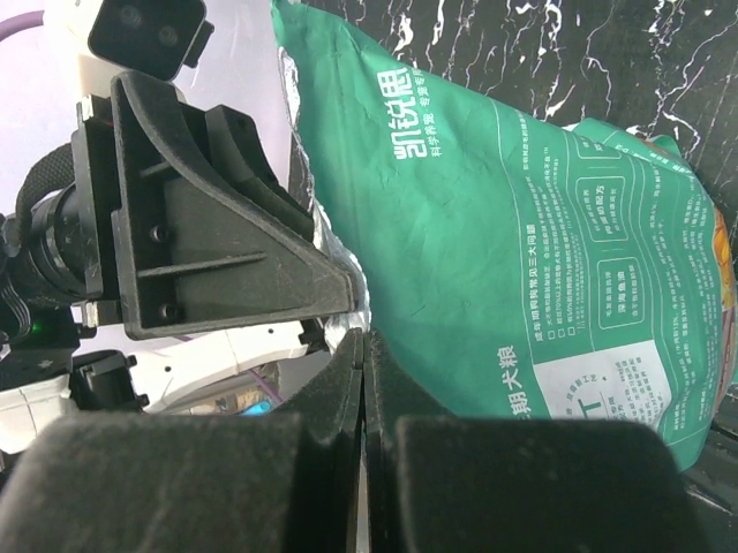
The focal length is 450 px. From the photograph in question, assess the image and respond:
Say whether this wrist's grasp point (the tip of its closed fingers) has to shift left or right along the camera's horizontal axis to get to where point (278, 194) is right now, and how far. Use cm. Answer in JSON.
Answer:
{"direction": "left", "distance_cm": 3.6}

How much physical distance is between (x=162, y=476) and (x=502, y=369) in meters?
0.149

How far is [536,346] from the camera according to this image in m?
0.171

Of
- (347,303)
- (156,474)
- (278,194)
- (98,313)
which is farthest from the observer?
(278,194)

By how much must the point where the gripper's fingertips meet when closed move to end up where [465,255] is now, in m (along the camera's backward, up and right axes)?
(-0.014, 0.029, 0.036)

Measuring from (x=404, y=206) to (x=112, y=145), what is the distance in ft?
0.379

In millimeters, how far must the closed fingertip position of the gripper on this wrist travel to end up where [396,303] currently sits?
17

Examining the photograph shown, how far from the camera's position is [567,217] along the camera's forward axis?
0.189m

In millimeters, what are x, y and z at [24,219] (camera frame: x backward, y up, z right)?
(-200, 28, -155)

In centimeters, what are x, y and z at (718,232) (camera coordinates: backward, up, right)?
(-23.9, 2.6, 18.7)

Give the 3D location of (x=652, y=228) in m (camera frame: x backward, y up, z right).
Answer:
(-0.213, 0.025, 0.134)

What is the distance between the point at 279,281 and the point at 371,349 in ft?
0.150

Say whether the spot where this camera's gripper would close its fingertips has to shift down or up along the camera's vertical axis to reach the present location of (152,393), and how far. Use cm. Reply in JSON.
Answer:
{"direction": "down", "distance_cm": 10.3}

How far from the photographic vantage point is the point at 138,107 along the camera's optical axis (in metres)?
0.157

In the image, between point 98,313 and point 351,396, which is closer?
point 351,396

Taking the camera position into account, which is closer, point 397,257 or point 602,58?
point 397,257

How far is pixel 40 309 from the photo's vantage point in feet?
0.791

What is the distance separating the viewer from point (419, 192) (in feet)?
0.529

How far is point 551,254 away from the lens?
0.179m

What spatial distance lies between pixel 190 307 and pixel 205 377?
37.7 centimetres

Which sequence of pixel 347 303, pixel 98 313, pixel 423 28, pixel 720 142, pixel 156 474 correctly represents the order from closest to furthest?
pixel 156 474 → pixel 347 303 → pixel 98 313 → pixel 720 142 → pixel 423 28

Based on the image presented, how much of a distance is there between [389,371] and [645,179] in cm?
17.7

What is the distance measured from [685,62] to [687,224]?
0.224 meters

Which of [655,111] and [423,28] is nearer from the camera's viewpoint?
[655,111]

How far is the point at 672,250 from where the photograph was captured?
217mm

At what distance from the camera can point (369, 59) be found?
162 millimetres

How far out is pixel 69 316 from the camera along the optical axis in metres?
0.257
